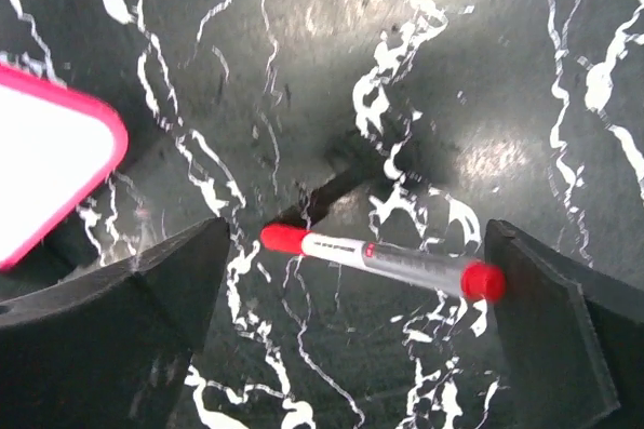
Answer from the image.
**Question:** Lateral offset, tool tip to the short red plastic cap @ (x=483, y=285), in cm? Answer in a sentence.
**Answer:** The arm's lateral step to align the jaws with the short red plastic cap @ (x=483, y=285) is 3.6 centimetres to the right.

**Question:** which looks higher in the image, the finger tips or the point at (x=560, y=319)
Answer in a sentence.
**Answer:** In the image, the finger tips appear higher than the point at (x=560, y=319).

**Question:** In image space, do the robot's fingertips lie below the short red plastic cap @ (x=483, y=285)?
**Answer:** No.

